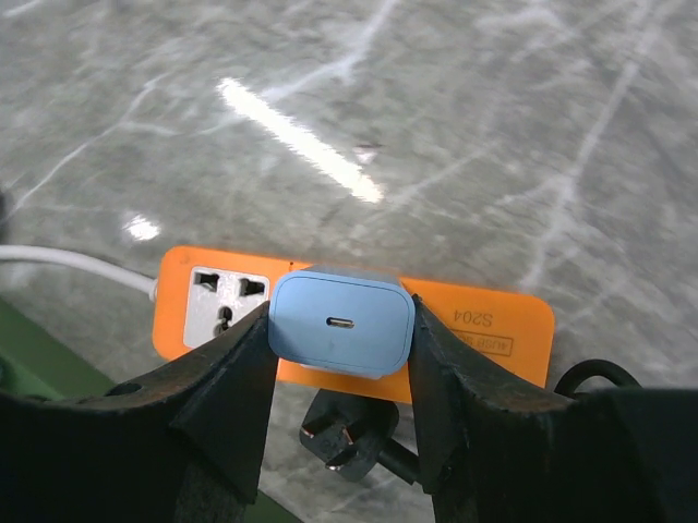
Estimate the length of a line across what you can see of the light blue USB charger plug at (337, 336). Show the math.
Real span ≈ 2.9 cm
Endpoints: (332, 370), (349, 275)
Apparent span = sqrt((349 - 332)^2 + (370 - 275)^2) = 97 px
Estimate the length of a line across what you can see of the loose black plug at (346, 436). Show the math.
Real span ≈ 4.5 cm
Endpoints: (300, 429), (403, 446)
Apparent span = sqrt((403 - 300)^2 + (446 - 429)^2) = 104 px
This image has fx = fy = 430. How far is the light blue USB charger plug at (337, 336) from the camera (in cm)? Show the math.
Distance from the camera = focal length * real span / apparent span = 430 * 2.9 / 97 = 12.9 cm
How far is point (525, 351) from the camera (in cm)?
16.5
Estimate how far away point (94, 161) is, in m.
0.212
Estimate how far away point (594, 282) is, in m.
0.187
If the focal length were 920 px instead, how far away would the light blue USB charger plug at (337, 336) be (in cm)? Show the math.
Distance from the camera = focal length * real span / apparent span = 920 * 2.9 / 97 = 27.5 cm
